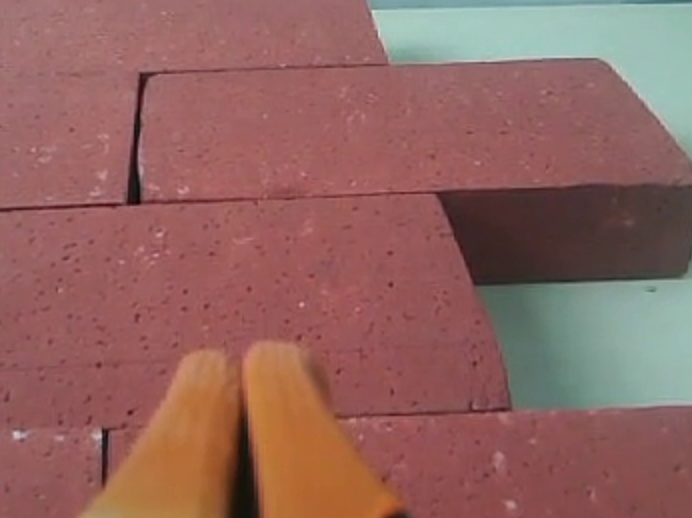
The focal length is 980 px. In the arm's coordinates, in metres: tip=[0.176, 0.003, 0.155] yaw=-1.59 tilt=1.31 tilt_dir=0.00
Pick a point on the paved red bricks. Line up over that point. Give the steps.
Paved red bricks: pixel (133, 295)
Where the gripper would land: below the picture
Gap right in the picture ≈ -0.045 m
Gap up in the picture ≈ 0.176 m
Picture right, in the arm's axes = (cos(yaw), sin(yaw)) = (cos(-1.59), sin(-1.59)) = (-0.019, -1.000)
Picture up, in the arm's axes = (-sin(yaw), cos(yaw)) = (1.000, -0.019)
Move = gap right × picture right + gap up × picture up = -0.045 × (-0.019, -1.000) + 0.176 × (1.000, -0.019) = (0.177, 0.042) m
Target = tip + move = (0.176, 0.003) + (0.177, 0.042) = (0.353, 0.045) m
Length of the move = √(0.177² + 0.042²) = 0.182 m
Lined up already (within 0.02 m)? 0.182 ≥ 0.02, so no
